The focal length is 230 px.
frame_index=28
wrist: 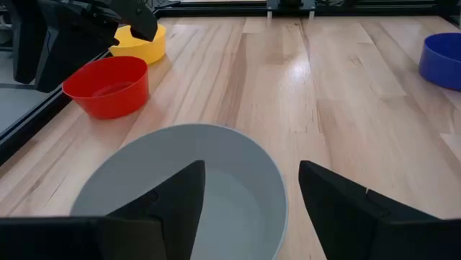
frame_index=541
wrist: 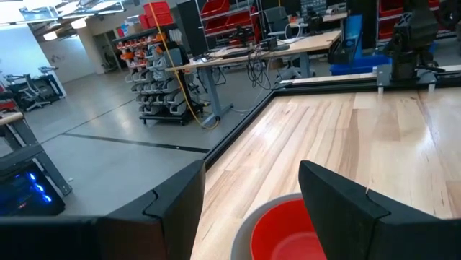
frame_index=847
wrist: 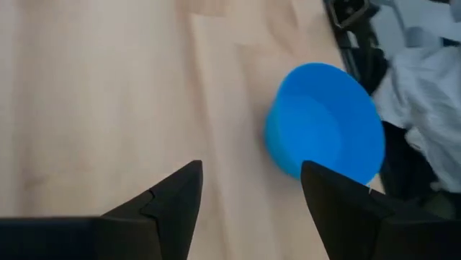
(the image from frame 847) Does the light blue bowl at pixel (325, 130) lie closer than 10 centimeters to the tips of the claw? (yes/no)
no
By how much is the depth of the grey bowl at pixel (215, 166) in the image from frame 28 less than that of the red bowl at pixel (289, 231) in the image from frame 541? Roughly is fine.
4 centimeters
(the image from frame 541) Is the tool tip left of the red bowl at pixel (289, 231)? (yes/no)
yes
